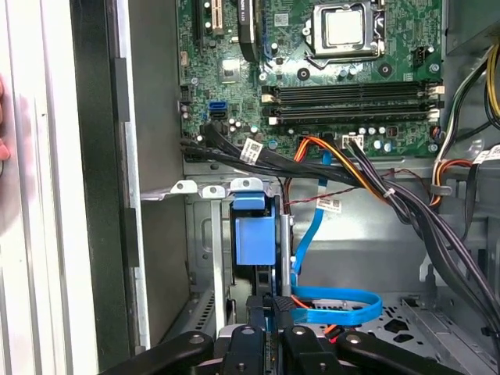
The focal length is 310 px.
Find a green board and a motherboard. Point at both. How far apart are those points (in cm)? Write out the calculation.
Green board: pixel (412, 19), depth ≈ 28.4 cm
Motherboard: pixel (280, 72), depth ≈ 29.8 cm
Gap in the image plane ≈ 12.9 cm
Depth gap = 29.8 − 28.4 = 1.4 cm
Total distance = √(gap in the image plane² + depth gap²) = √(12.9² + 1.4²) = 13.0 cm
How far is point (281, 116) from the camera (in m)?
0.289
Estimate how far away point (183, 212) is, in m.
0.327
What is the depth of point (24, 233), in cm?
36.0
